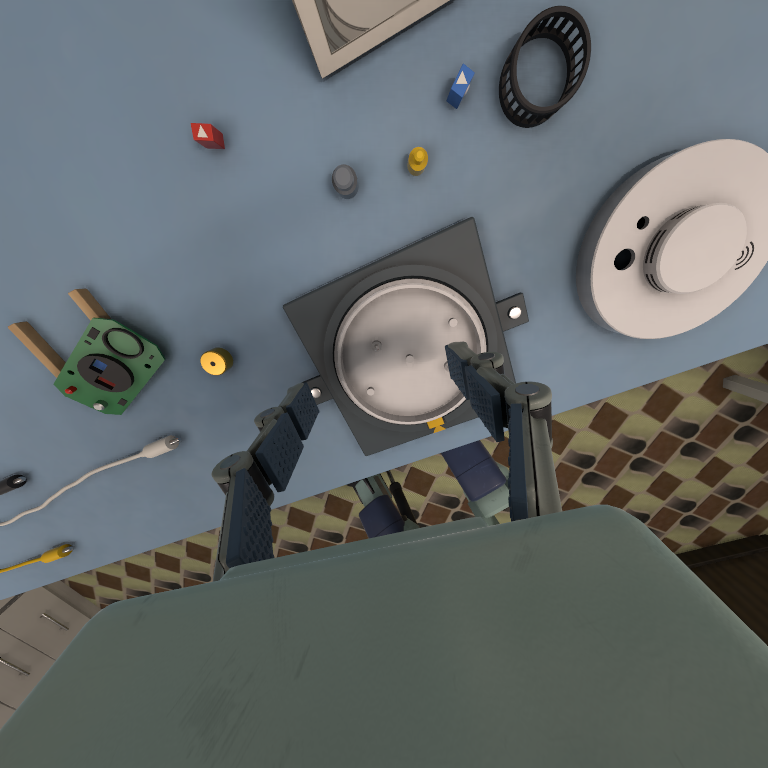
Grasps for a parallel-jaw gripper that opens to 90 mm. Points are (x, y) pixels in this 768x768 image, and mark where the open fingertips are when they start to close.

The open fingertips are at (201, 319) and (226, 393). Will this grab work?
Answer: Yes

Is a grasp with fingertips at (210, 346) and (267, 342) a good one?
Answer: No

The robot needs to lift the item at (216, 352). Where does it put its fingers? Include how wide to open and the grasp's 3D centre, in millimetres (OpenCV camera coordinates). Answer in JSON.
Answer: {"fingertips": [[202, 336], [236, 380]], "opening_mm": 43, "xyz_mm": [-138, -21, 229]}

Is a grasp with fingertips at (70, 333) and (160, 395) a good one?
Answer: Yes

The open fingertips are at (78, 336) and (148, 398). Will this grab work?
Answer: Yes

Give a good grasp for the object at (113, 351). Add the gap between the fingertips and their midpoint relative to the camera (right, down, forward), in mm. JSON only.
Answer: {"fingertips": [[73, 338], [153, 397]], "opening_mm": 71, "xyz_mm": [-228, -12, 231]}

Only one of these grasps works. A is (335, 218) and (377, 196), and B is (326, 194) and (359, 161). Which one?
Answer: B

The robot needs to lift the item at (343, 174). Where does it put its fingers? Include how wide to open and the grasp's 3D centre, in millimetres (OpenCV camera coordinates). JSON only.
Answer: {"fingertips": [[322, 200], [372, 168]], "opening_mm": 38, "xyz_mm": [-24, -131, 179]}

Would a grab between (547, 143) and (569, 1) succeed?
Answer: Yes

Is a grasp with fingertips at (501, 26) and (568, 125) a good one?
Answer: Yes

